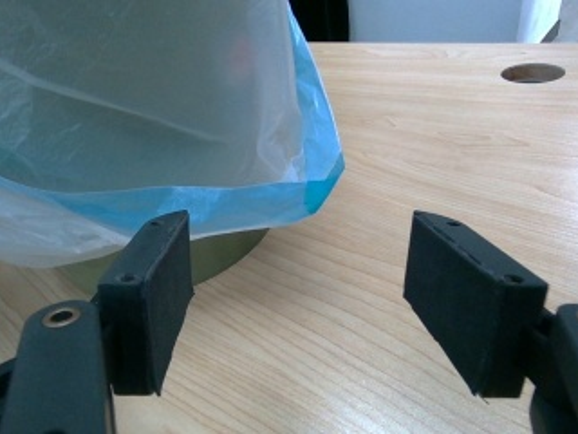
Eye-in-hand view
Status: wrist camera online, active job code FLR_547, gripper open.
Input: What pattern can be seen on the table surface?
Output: Light wood grain
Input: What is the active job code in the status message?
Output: The active job code is FLR_547.
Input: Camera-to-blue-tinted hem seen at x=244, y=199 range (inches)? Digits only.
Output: 6.8
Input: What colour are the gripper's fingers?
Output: The gripper's fingers are black.
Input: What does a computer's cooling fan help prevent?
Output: It helps prevent the computer's parts from overheating.
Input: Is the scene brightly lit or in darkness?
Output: The scene is brightly lit.
